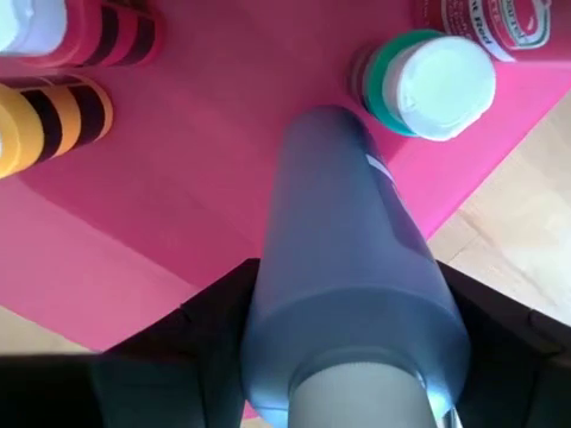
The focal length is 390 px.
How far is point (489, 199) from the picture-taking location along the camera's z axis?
218mm

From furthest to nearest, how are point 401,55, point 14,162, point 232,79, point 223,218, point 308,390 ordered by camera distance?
point 223,218
point 232,79
point 14,162
point 401,55
point 308,390

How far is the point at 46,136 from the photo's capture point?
0.15 meters

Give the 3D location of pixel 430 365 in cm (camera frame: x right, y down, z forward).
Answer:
(2.7, 2.8, 7.1)

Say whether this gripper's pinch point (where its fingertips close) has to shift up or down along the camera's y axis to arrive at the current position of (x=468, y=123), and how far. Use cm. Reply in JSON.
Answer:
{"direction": "up", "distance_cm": 4.3}

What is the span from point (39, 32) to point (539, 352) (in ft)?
0.45

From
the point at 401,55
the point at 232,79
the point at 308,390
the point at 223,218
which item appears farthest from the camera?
the point at 223,218

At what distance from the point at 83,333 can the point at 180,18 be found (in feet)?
0.51

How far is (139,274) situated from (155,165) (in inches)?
2.76

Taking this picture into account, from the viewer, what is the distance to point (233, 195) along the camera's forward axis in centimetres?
22.2

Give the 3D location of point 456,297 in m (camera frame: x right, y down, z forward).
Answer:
(0.037, 0.018, 0.081)

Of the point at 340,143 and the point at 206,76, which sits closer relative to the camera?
the point at 340,143

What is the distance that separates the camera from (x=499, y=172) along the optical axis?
0.21 metres

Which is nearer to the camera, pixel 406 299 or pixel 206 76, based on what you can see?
pixel 406 299

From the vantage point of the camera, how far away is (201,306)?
0.08 metres

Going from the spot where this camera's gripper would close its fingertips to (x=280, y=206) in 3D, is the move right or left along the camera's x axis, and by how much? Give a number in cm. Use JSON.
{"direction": "left", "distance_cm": 1.9}

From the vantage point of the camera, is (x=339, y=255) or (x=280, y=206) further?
(x=280, y=206)

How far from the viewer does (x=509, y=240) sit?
0.744ft

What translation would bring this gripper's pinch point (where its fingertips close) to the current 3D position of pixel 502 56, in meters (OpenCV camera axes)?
(0.052, -0.068, 0.010)

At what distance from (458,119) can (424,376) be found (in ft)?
0.23

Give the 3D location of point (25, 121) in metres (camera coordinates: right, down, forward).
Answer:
(-0.090, -0.032, 0.139)

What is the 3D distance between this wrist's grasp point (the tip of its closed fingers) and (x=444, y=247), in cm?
14.6

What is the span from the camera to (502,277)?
23.6cm

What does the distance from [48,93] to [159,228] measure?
0.10 m

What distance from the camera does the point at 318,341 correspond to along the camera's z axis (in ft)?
0.23

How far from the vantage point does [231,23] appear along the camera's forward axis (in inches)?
7.45

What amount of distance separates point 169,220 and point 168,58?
0.290 feet
